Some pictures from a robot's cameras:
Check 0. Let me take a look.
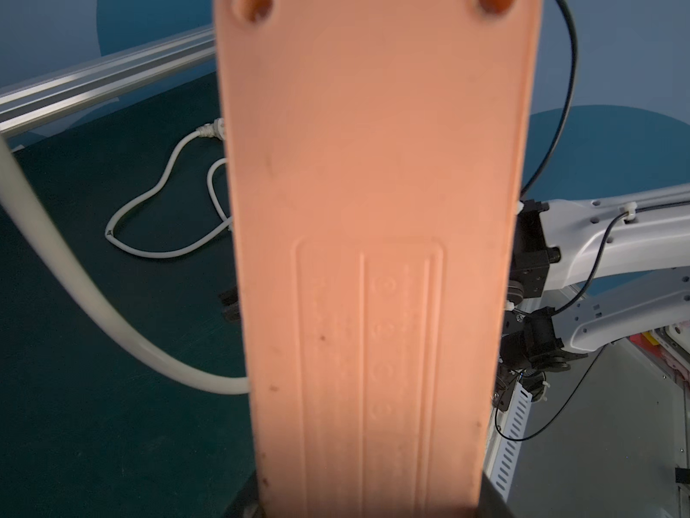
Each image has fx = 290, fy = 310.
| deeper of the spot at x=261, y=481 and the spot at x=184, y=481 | The spot at x=184, y=481 |
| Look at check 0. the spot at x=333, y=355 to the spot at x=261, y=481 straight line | 3.4 cm |
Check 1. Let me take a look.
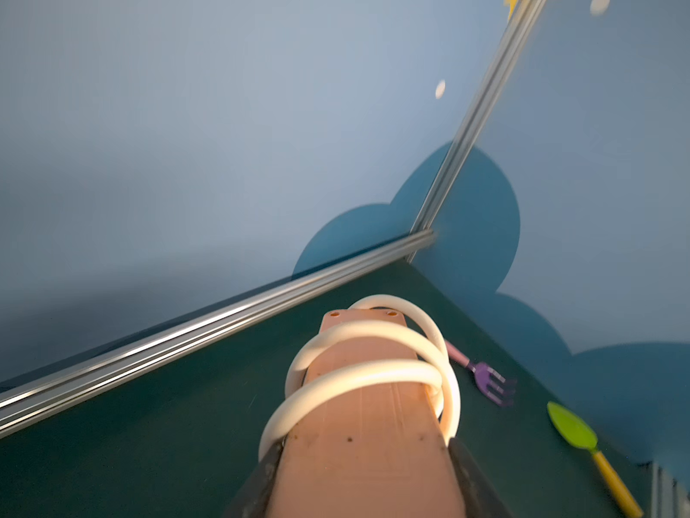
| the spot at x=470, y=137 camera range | 64.1 cm |
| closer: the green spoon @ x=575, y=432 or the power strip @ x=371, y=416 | The power strip |
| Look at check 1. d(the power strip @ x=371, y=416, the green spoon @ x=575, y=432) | 72.1 cm |
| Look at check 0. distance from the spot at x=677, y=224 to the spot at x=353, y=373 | 31.6 cm |
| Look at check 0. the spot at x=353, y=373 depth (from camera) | 5.3 cm |
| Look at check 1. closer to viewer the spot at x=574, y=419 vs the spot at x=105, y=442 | The spot at x=105, y=442 |
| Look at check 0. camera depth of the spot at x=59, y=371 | 33.6 cm |
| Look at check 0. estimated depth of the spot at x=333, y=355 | 5.3 cm |
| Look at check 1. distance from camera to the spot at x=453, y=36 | 45.9 cm |
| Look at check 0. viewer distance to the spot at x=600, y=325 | 35.2 cm |
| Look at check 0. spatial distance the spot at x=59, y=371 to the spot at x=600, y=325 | 64.9 cm |
